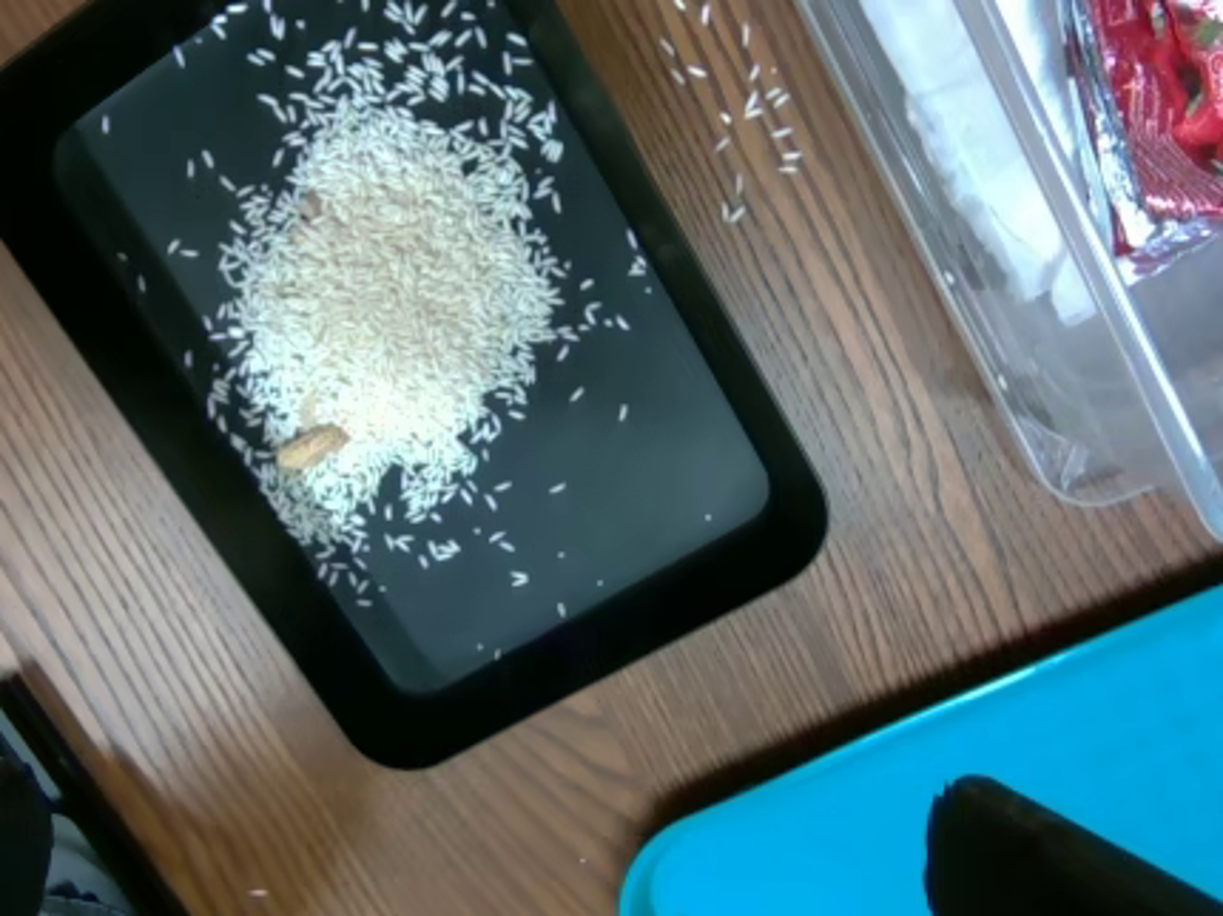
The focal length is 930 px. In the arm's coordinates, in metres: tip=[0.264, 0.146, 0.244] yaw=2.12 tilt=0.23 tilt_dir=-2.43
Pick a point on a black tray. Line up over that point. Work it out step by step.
Black tray: at (681, 527)
Where the gripper would land: (519, 425)
Offset right in the picture: about 0.061 m
Offset up in the picture: about -0.038 m
Picture right, in the arm's axes = (cos(yaw), sin(yaw)) = (cos(2.12), sin(2.12)) = (-0.522, 0.853)
Picture up, in the arm's axes = (-sin(yaw), cos(yaw)) = (-0.853, -0.522)
Move = offset right * picture right + offset up * picture up = 0.061 * (-0.522, 0.853) + (-0.038) * (-0.853, -0.522) = (0.001, 0.072) m
Goal = tip + move = (0.264, 0.146) + (0.001, 0.072) = (0.265, 0.218) m
Distance to move = sqrt(0.001^2 + 0.072^2) = 0.072 m
Lined up before moving (within 0.02 m)? 0.072 >= 0.02, so no
